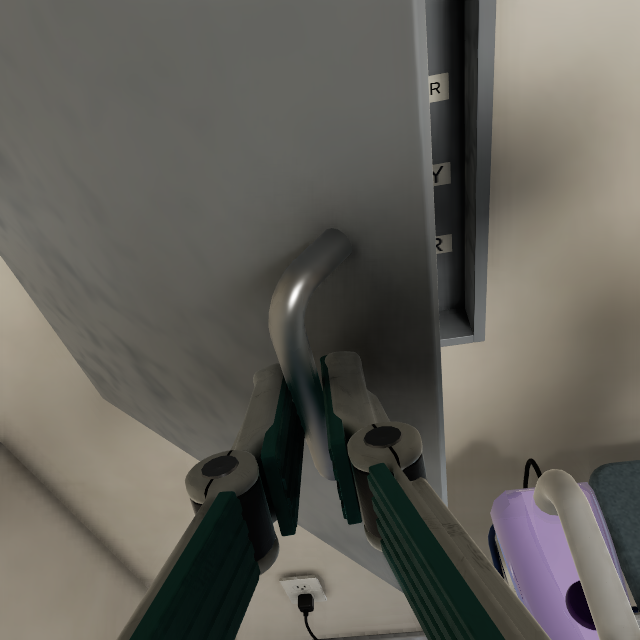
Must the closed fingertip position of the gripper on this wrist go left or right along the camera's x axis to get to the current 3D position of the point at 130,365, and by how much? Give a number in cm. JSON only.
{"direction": "left", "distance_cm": 13.1}

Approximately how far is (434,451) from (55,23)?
0.194 meters

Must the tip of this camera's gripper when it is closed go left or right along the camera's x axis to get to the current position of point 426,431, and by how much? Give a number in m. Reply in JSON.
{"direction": "right", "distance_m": 0.041}

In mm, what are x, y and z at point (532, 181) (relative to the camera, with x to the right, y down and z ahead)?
(186, -121, 471)

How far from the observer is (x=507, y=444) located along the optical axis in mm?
740

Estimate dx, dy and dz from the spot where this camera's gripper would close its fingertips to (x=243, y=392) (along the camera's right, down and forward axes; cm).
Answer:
(-3.8, 0.9, 11.2)

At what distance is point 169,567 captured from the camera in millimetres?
97

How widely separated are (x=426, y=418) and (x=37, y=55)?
0.618 feet

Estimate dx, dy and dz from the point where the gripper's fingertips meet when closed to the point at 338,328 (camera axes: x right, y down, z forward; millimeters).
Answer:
(9, -26, 17)

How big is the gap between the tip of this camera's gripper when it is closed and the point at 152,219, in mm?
107

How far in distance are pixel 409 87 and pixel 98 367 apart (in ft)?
1.298

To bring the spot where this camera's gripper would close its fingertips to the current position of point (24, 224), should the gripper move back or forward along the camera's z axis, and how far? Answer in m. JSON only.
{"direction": "forward", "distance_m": 0.150}

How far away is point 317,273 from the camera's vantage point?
0.480 feet

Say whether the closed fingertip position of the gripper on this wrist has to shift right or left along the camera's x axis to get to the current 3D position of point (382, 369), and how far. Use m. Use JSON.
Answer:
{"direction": "right", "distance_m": 0.024}

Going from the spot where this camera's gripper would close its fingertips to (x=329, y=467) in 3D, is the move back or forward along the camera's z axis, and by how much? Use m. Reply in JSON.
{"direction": "forward", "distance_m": 0.020}

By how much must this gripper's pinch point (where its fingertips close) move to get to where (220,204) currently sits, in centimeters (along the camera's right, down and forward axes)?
(-3.1, -6.8, 1.2)

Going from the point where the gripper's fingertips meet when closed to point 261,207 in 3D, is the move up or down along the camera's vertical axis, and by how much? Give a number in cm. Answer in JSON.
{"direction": "up", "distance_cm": 6.5}

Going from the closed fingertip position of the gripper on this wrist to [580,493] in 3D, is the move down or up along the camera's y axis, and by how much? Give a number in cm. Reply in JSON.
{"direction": "down", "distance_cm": 13.0}

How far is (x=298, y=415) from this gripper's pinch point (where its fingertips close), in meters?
0.006

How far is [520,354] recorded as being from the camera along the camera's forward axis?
619 mm
